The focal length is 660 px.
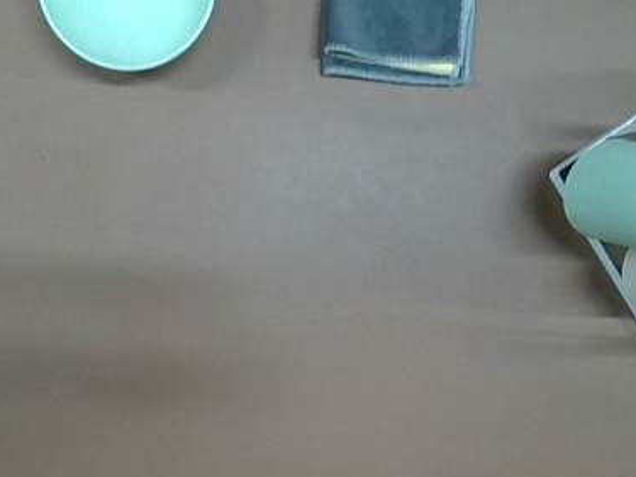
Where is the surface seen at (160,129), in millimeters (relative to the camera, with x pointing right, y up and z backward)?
(-133, 91, -548)

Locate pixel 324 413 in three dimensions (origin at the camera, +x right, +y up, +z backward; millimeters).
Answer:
(5, -154, -574)

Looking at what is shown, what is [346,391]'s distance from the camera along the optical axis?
57.6 centimetres

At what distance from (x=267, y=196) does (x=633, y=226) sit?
0.274 m

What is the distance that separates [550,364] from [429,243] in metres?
0.152

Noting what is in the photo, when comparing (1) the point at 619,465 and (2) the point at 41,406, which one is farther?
(1) the point at 619,465

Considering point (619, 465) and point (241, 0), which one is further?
point (619, 465)

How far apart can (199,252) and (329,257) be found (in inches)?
4.41

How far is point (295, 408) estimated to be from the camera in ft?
1.872

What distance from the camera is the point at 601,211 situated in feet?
1.641

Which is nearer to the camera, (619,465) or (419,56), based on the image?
(419,56)

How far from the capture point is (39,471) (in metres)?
0.544

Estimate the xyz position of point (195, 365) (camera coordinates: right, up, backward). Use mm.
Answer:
(-106, -111, -558)

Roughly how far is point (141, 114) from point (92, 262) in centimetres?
13.2

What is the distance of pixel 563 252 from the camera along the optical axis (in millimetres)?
595

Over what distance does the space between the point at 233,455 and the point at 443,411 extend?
189 millimetres

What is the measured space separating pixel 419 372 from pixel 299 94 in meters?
0.262

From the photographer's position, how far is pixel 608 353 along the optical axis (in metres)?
0.603

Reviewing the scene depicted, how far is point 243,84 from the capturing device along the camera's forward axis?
21.88 inches

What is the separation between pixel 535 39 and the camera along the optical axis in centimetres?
58.5

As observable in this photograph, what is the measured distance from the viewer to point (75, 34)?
0.501m
